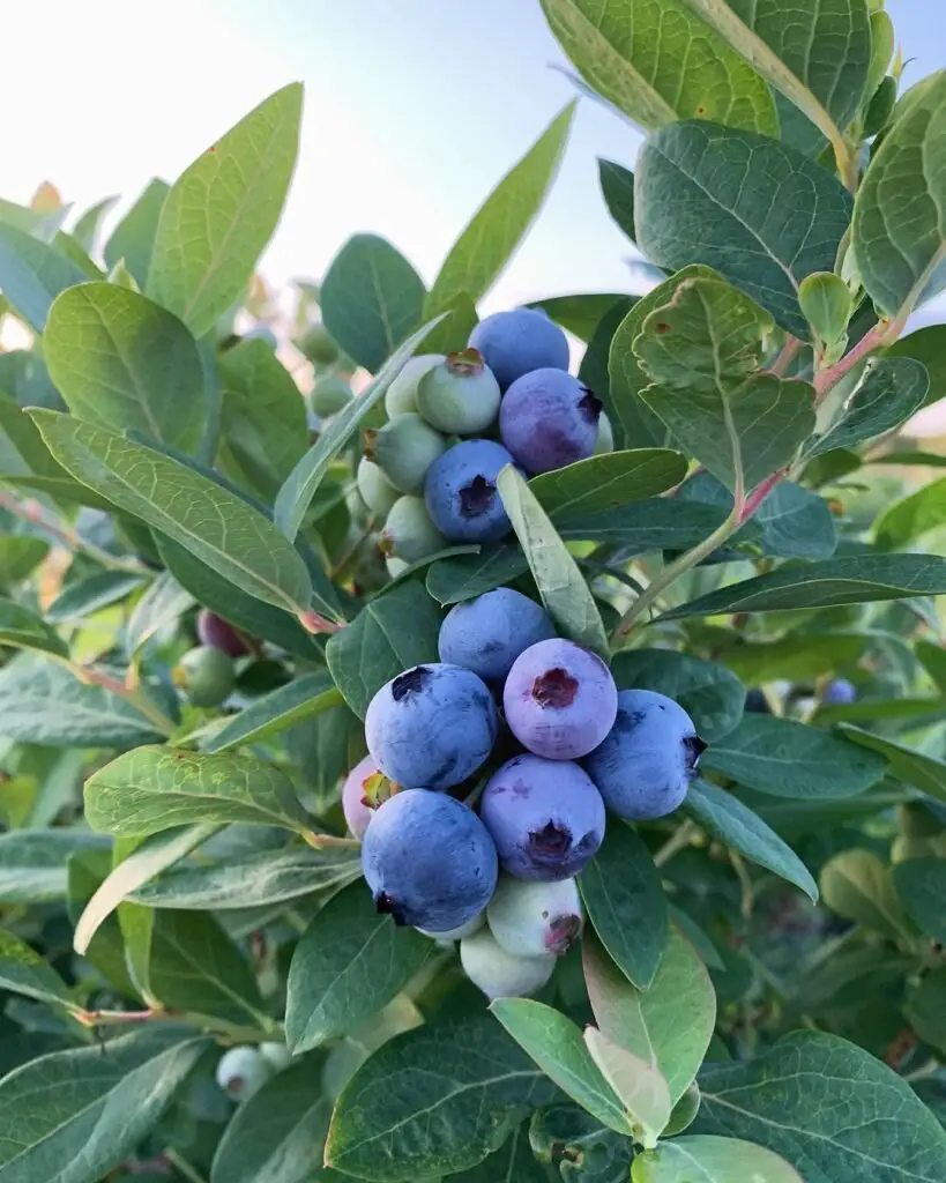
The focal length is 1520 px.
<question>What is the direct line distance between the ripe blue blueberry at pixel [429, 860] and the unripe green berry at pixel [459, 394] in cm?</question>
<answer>6.8</answer>
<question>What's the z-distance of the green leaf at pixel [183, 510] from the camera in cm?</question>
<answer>19.7</answer>
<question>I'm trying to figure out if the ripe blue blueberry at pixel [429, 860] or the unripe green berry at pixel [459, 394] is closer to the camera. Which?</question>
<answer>ripe blue blueberry</answer>
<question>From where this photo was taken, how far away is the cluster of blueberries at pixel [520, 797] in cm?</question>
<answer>18.1</answer>
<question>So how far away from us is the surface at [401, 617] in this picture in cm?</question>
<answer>20.5</answer>
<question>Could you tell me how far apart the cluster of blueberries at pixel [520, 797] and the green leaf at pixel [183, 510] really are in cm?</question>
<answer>5.8</answer>
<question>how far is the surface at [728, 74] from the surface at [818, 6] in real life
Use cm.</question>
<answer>1.7</answer>
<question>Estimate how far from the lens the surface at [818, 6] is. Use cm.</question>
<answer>19.3</answer>
